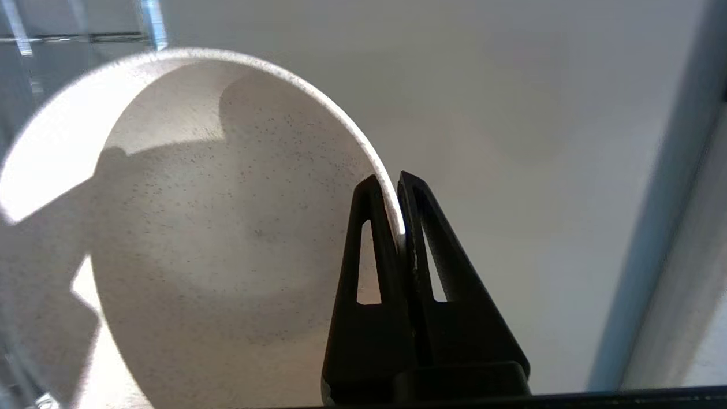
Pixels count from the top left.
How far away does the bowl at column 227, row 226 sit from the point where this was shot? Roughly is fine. About 7 inches.
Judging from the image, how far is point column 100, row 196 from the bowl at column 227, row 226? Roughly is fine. About 2 inches.
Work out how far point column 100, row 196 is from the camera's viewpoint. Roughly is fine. About 6 inches.
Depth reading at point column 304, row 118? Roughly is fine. About 6 inches.
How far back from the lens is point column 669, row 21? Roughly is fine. About 6 inches.
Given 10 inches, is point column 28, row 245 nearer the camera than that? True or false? True.
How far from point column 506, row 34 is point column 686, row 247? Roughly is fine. About 5 inches.
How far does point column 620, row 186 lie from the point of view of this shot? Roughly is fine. About 7 inches.
